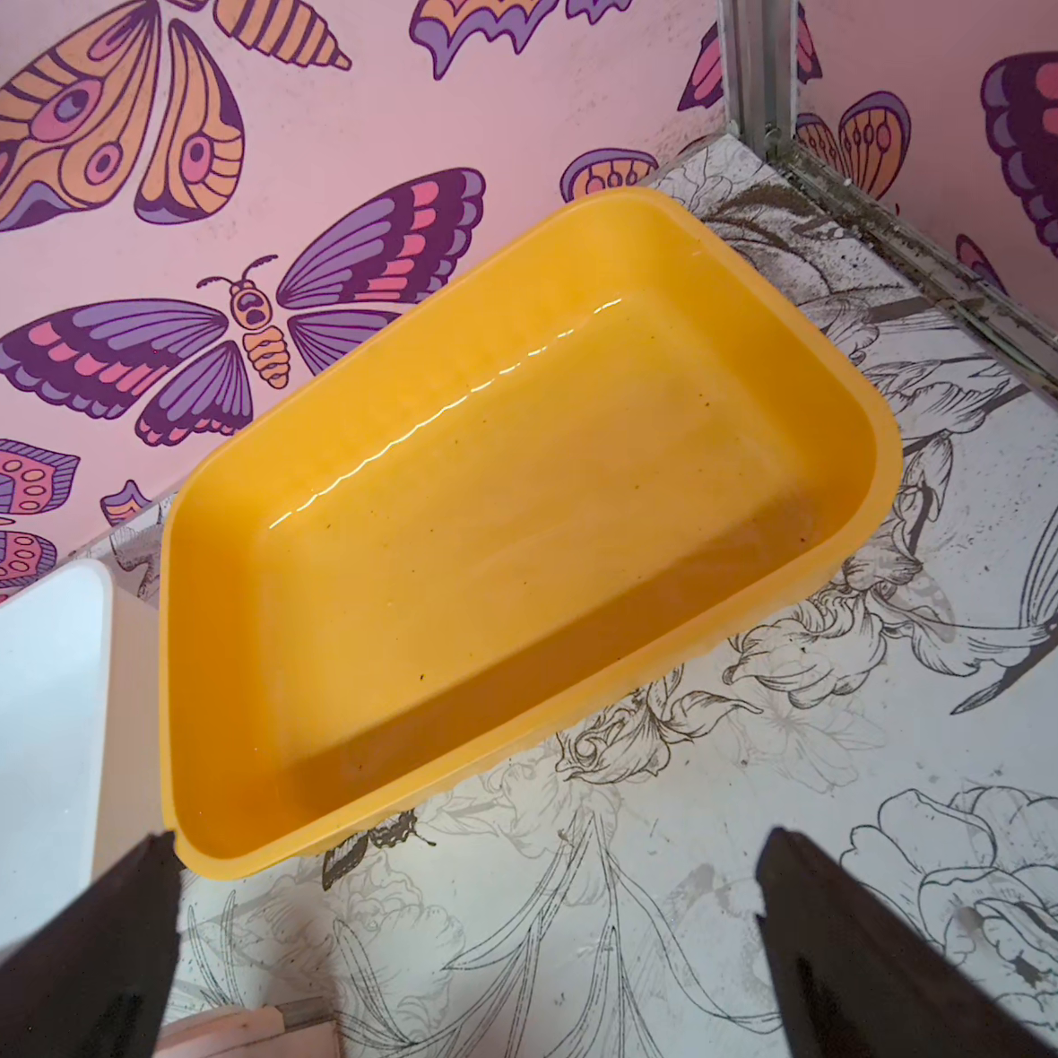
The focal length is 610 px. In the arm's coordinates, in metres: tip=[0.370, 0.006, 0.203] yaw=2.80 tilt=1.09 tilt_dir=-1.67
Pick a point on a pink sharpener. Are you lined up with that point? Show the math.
Pink sharpener: at (227, 1040)
Going straight down, the gripper lands at: (676, 919)
Offset right in the image ≈ -0.159 m
Offset up in the image ≈ -0.037 m
Image right, in the arm's axes = (cos(yaw), sin(yaw)) = (cos(2.80), sin(2.80)) = (-0.942, 0.335)
Image up, in the arm's axes = (-sin(yaw), cos(yaw)) = (-0.335, -0.942)
Move = offset right × image right + offset up × image up = -0.159 × (-0.942, 0.335) + (-0.037) × (-0.335, -0.942) = (0.162, -0.018) m
Goal = tip + move = (0.370, 0.006) + (0.162, -0.018) = (0.532, -0.012) m
Length of the move = √(0.162² + (-0.018)²) = 0.163 m
Lined up (within 0.02 m)? 0.163 ≥ 0.02, so no
